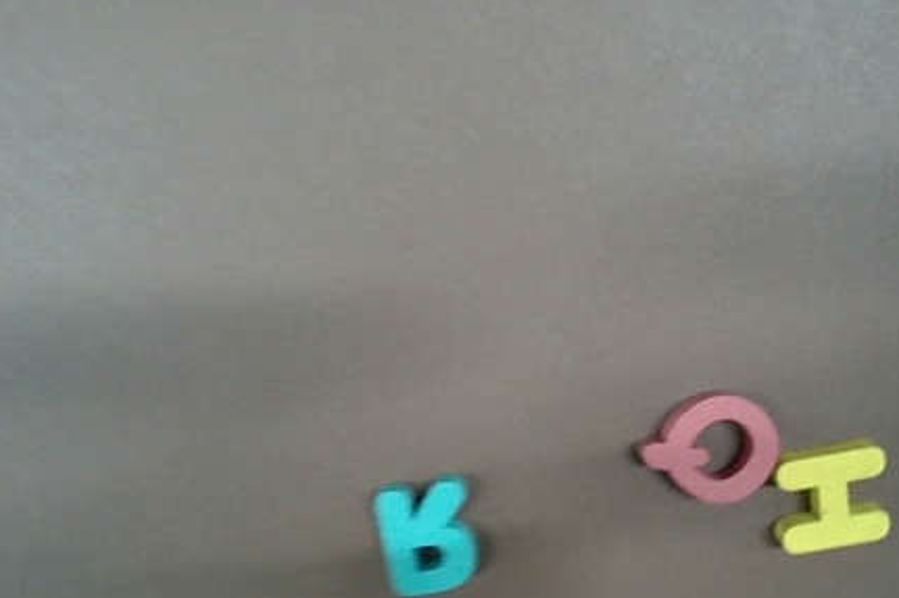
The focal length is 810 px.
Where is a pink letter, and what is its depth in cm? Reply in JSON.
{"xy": [714, 449], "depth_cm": 23.8}
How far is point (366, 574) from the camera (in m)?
0.25
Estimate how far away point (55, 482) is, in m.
0.24
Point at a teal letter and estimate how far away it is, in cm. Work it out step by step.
Position in the image: (428, 536)
Endpoints: (420, 497), (438, 593)
Apparent size = √((438 - 420)² + (593 - 497)²) = 98 px
Actual size ≈ 2.9 cm
Distance from the camera = focal length · actual size / apparent size = 810 · 2.9 / 98 = 24.0 cm
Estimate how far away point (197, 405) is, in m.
0.23
